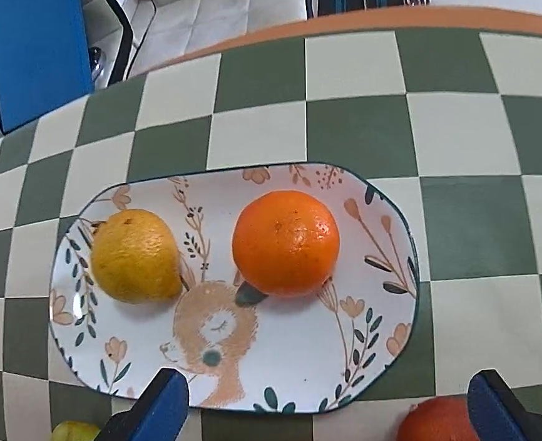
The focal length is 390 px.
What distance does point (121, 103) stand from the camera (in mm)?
362

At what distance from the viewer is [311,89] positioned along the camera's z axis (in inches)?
12.04

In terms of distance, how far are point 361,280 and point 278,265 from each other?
0.06 meters

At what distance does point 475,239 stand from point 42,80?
0.96 metres

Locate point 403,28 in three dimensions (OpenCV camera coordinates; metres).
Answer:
(0.114, -0.180, 0.308)

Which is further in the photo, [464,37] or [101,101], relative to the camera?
[101,101]

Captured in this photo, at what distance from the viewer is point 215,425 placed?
23.9 centimetres

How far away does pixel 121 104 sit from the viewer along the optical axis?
1.185 ft

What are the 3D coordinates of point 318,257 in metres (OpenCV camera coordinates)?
(0.026, 0.020, 0.208)

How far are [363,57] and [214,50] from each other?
15.2cm

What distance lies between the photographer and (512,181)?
240 millimetres

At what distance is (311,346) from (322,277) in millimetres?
49

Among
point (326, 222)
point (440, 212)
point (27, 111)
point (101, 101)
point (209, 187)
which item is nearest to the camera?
point (326, 222)

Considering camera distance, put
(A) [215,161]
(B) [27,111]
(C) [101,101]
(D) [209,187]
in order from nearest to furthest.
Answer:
(D) [209,187] < (A) [215,161] < (C) [101,101] < (B) [27,111]

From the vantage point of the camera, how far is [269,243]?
21.0 centimetres

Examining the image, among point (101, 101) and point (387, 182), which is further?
point (101, 101)

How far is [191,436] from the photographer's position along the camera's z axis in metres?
0.24

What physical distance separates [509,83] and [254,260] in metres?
0.26

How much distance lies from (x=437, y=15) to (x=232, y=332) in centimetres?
32.9

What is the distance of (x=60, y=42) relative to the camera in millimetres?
747

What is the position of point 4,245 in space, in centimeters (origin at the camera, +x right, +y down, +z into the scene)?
(-29.7, 1.6, 35.3)

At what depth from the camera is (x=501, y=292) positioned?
21.8 cm

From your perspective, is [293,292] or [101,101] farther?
[101,101]
